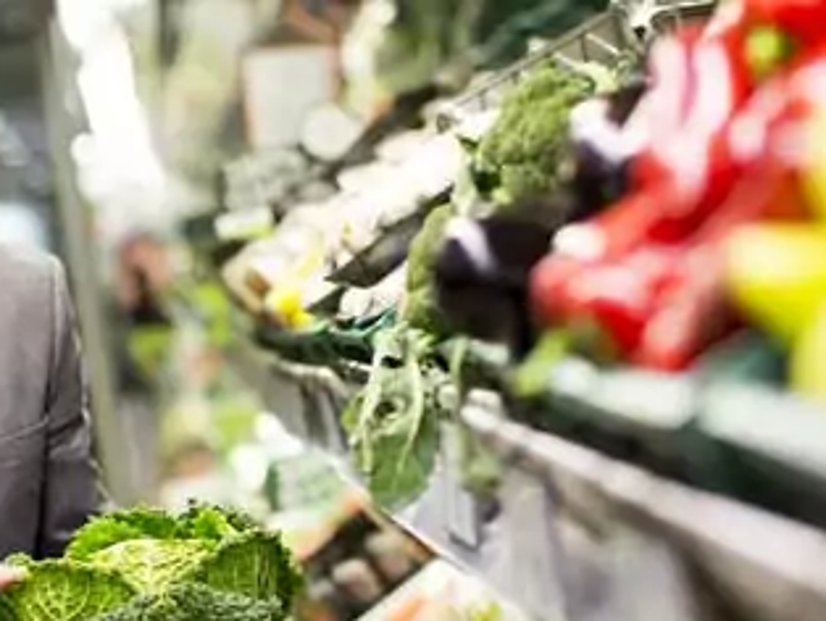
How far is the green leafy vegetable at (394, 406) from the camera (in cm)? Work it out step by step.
Opposite edges: (417, 328), (376, 503)
True span ≈ 14.8 cm
Span in the image = √((417 - 376)² + (503 - 328)²) = 180 px
Focal length ≈ 2370 px
Distance = focal length · true span / span in the image = 2370 · 14.8 / 180 = 194.9 cm
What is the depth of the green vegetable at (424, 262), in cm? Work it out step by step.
Opposite edges: (439, 205), (433, 335)
True span ≈ 10.4 cm
Span in the image = √((439 - 433)² + (335 - 205)²) = 130 px
Distance = focal length · true span / span in the image = 2370 · 10.4 / 130 = 189.6 cm
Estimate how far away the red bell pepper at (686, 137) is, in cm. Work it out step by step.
Opposite edges: (700, 32), (666, 241)
True span ≈ 12.0 cm
Span in the image = √((700 - 666)² + (241 - 32)²) = 212 px
Distance = focal length · true span / span in the image = 2370 · 12.0 / 212 = 134.2 cm
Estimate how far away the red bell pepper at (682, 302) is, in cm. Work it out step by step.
Opposite edges: (629, 359), (724, 276)
True span ≈ 6.1 cm
Span in the image = √((724 - 629)² + (359 - 276)²) = 126 px
Distance = focal length · true span / span in the image = 2370 · 6.1 / 126 = 114.7 cm
